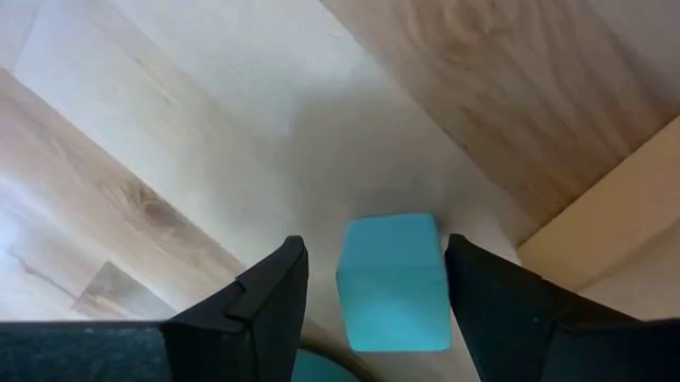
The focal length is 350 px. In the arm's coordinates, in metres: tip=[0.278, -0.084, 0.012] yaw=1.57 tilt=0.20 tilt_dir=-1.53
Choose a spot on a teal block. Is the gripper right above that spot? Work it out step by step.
Teal block: at (391, 277)
Going straight down, the gripper lands at: (374, 254)
Gap right in the image ≈ 0.006 m
Gap up in the image ≈ 0.004 m
Image right, in the arm's axes = (cos(yaw), sin(yaw)) = (cos(1.57), sin(1.57)) = (0.001, 1.000)
Image up, in the arm's axes = (-sin(yaw), cos(yaw)) = (-1.000, 0.001)
Move = gap right × image right + gap up × image up = 0.006 × (0.001, 1.000) + 0.004 × (-1.000, 0.001) = (-0.004, 0.006) m
Target = tip + move = (0.278, -0.084) + (-0.004, 0.006) = (0.274, -0.078) m
Distance to move = √((-0.004)² + 0.006²) = 0.007 m
Lined up (within 0.02 m)? 0.007 < 0.02, so yes
